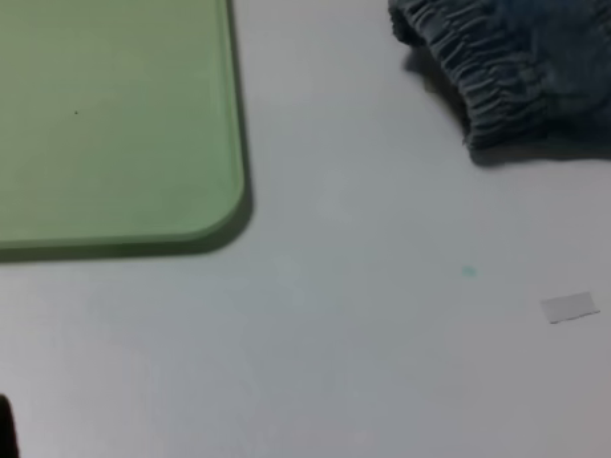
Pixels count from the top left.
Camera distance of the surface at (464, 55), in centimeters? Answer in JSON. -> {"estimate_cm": 43.1}
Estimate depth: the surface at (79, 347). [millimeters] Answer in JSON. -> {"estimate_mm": 365}
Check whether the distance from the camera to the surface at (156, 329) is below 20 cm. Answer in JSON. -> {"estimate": false}
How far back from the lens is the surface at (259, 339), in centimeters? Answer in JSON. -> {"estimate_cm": 37.8}
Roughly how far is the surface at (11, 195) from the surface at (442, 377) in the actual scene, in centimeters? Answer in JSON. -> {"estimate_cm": 22.8}
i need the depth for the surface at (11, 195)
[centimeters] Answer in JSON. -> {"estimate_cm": 40.1}
